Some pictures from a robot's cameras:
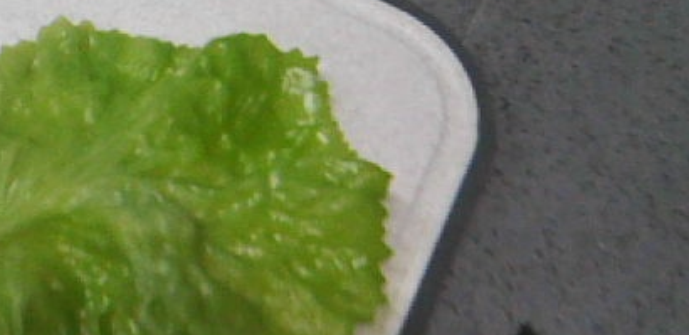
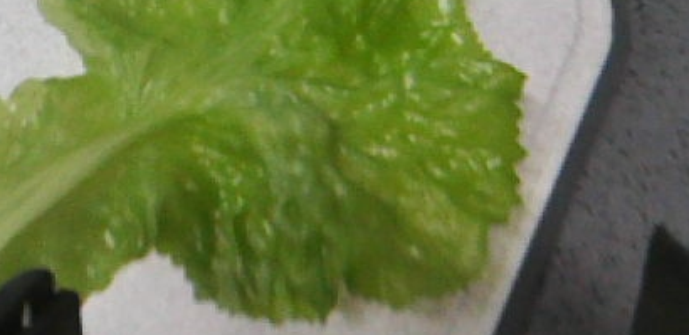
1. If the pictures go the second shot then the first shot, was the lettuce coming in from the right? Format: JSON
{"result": "yes"}
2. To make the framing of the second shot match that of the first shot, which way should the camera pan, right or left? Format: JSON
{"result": "right"}
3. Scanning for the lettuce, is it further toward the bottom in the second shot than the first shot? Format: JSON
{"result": "no"}
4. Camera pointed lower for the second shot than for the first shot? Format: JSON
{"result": "yes"}
